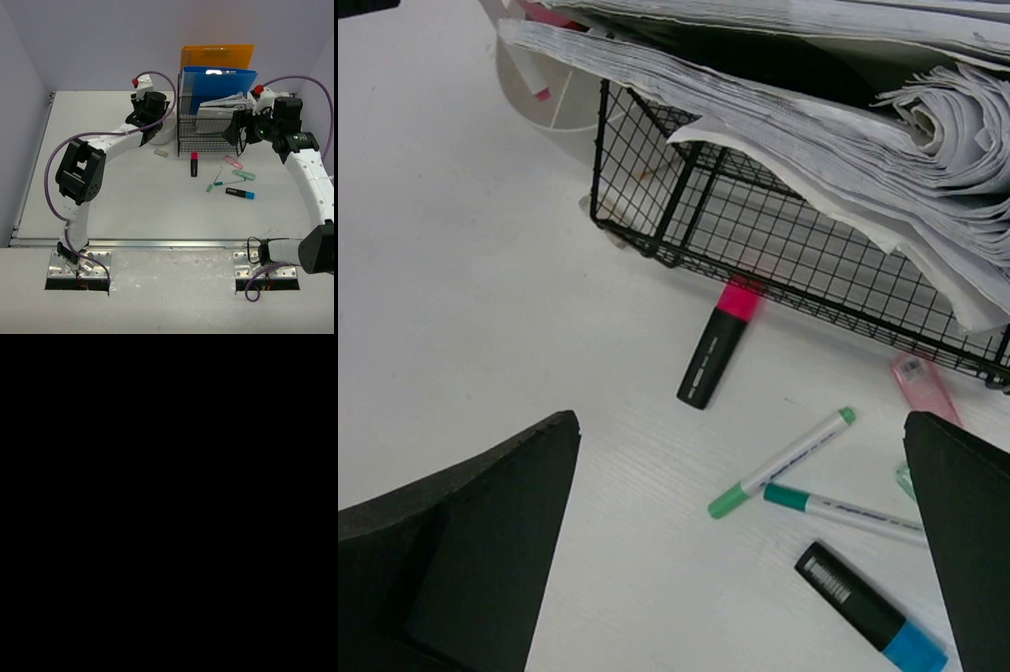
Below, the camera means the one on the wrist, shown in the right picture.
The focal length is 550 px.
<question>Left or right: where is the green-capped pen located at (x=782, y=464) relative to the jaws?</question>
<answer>My answer: right.</answer>
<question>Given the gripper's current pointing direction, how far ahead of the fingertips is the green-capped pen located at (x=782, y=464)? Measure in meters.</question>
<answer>Estimated 0.106 m.</answer>
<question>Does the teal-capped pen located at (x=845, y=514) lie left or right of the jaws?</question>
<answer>Right, I think.</answer>
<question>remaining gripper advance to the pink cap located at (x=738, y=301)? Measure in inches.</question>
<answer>Around 8.0 in to go.</answer>
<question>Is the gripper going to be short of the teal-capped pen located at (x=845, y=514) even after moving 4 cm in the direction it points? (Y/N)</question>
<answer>Y</answer>
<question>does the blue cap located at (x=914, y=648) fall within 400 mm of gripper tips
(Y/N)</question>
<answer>Y</answer>
